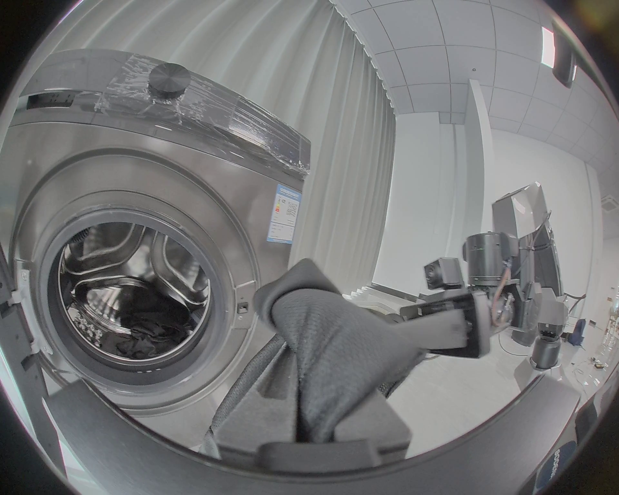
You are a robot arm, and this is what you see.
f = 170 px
<question>depth of point (454, 245)
I need it in centimeters. Tell me briefly.</question>
<answer>Maybe 188 cm.</answer>
<question>depth of point (439, 180)
I need it in centimeters. Tell me briefly.</question>
<answer>Maybe 193 cm.</answer>
<question>depth of point (346, 171)
I need it in centimeters. Tell me briefly.</question>
<answer>Maybe 122 cm.</answer>
<question>depth of point (414, 125)
I need it in centimeters. Tell me briefly.</question>
<answer>Maybe 202 cm.</answer>
<question>depth of point (390, 144)
I need it in centimeters. Tell me briefly.</question>
<answer>Maybe 203 cm.</answer>
<question>depth of point (361, 133)
I need it in centimeters. Tell me briefly.</question>
<answer>Maybe 131 cm.</answer>
